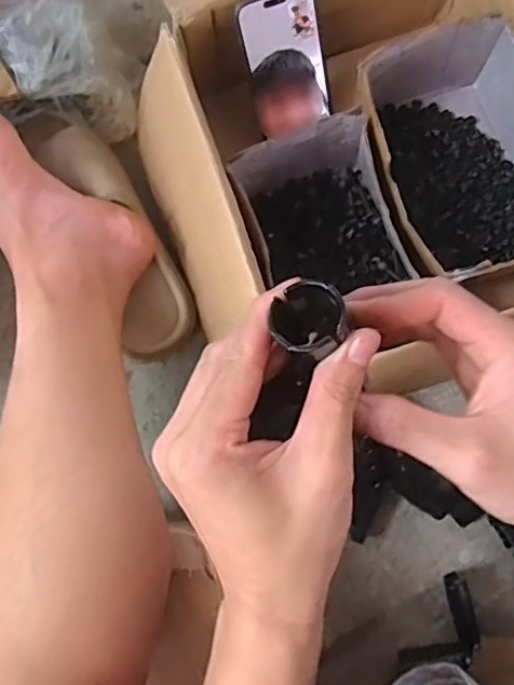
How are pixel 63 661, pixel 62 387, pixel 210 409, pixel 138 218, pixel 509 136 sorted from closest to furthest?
pixel 210 409 < pixel 63 661 < pixel 62 387 < pixel 138 218 < pixel 509 136

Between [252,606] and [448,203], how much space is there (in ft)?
1.405

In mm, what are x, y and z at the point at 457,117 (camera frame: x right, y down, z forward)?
(198, -223, 584)

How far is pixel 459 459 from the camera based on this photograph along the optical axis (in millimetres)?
267

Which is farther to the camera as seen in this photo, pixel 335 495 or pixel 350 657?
pixel 350 657

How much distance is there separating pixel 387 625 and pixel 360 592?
0.033 meters

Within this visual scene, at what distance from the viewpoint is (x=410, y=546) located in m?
0.556

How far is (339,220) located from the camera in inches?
21.90

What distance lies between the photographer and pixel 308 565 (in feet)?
0.861

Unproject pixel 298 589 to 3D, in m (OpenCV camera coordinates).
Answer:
(0.018, 0.102, 0.268)

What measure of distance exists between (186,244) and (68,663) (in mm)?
319

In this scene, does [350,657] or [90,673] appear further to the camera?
[350,657]

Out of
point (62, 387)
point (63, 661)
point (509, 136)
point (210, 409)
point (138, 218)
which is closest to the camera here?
point (210, 409)

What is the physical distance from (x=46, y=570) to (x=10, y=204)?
0.267 meters

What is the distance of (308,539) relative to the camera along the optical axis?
25.8cm

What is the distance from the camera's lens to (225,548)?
0.897ft

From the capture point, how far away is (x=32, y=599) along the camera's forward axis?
36.9cm

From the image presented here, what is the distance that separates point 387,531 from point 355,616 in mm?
78

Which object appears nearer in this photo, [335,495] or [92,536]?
[335,495]

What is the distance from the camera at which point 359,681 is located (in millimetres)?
562

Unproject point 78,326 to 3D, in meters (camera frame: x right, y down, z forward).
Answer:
(-0.133, -0.013, 0.469)

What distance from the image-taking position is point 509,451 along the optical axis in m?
0.264

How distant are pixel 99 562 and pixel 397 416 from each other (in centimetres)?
21.8
